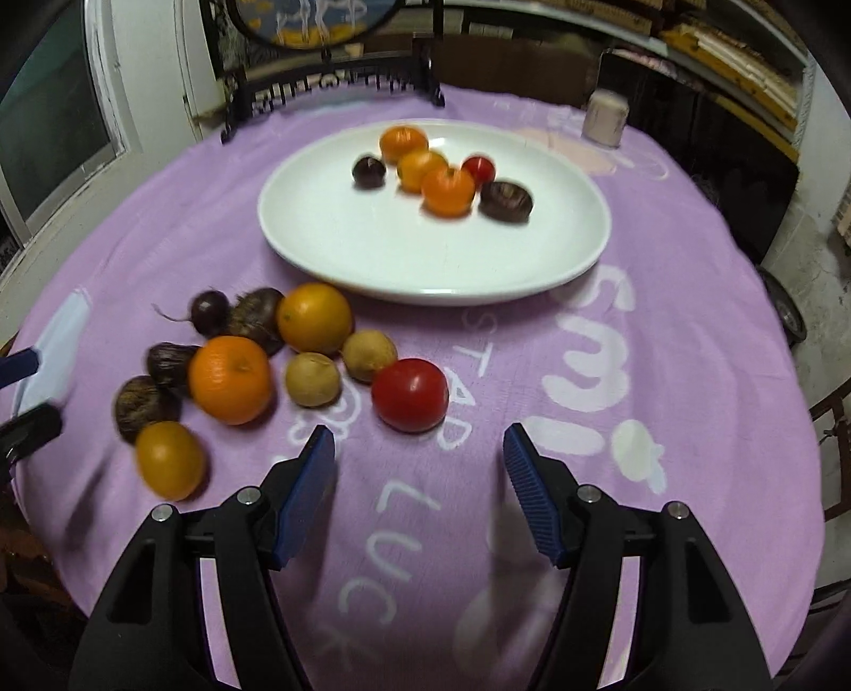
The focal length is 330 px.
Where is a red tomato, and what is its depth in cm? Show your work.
Pixel: (410, 394)
Endpoints: (370, 395), (449, 395)
Apparent span = 449 - 370 = 79 px
Actual span ~ 3.2 cm
Distance = focal length * actual span / apparent span = 330 * 3.2 / 79 = 13.4 cm
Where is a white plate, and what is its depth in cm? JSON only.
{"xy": [373, 255], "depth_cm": 19.9}
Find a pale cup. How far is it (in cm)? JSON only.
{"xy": [605, 117], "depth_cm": 34.0}
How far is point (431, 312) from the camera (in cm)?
18.1
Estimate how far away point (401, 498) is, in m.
0.125
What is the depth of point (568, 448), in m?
0.134
